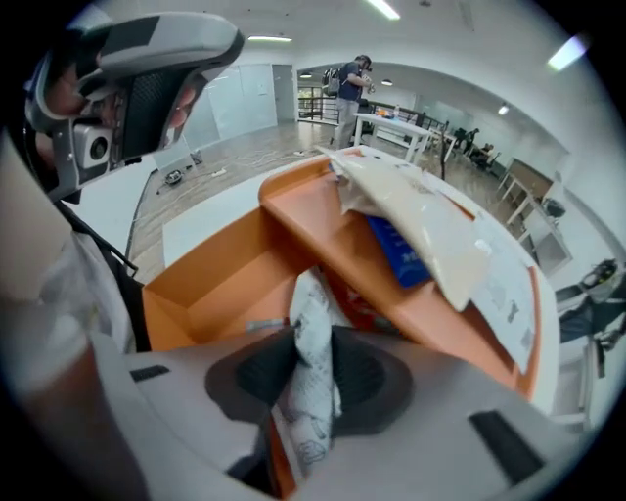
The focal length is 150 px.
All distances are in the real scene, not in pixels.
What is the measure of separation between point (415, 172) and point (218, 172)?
2.804m

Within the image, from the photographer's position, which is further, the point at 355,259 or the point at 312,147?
the point at 312,147

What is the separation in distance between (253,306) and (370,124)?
8.951 feet

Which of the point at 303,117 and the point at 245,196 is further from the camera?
the point at 303,117

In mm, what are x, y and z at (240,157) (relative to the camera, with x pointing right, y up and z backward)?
(-1423, 1855, -2347)

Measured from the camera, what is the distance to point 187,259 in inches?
3.59

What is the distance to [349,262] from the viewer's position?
75 millimetres

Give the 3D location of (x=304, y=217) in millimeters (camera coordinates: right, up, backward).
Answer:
(-7, 24, -95)

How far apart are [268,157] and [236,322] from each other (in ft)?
9.451

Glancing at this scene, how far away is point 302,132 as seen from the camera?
3.350 m

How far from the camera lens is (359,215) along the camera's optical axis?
0.095 metres

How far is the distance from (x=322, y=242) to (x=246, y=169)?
99.27 inches

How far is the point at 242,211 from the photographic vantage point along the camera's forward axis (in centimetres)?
21.0

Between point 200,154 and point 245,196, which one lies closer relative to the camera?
point 245,196

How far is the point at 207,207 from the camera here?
217 mm

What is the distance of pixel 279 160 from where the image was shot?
2.134 meters

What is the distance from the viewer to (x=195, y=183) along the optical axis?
1826 mm
